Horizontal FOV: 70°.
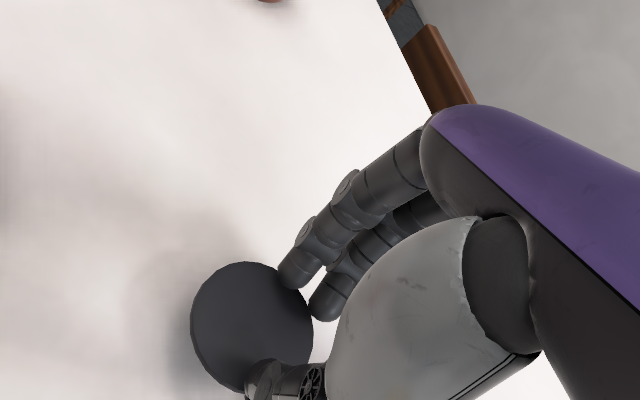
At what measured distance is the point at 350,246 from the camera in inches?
12.11

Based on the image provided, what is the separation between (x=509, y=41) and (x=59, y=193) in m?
2.603

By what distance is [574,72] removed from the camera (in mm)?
2213

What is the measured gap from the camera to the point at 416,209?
0.269 m

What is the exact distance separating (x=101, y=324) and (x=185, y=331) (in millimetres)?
52

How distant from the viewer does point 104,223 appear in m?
0.304

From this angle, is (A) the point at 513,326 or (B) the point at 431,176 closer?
(A) the point at 513,326

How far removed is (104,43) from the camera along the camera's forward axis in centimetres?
37.4

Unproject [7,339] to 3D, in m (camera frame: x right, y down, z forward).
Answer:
(-0.168, 0.075, 0.244)

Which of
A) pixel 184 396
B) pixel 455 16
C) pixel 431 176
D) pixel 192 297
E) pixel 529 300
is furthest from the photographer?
pixel 455 16

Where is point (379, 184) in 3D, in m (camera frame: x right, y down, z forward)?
(0.032, -0.008, 0.246)

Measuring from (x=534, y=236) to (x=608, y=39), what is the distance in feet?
8.131

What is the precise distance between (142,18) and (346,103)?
0.784 feet

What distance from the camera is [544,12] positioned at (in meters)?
2.310

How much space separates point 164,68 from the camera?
1.311 ft

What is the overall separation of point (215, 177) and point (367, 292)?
25.9 cm

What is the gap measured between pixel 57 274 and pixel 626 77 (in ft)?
7.967

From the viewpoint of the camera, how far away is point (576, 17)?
2200 mm

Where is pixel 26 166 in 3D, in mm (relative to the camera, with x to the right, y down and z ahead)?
(-188, -21, 291)

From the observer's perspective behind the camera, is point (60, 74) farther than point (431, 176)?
Yes

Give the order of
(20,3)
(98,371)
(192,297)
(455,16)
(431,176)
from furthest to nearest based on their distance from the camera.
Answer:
1. (455,16)
2. (20,3)
3. (192,297)
4. (98,371)
5. (431,176)

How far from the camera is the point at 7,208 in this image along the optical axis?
10.77 inches

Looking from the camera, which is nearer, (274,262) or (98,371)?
(98,371)
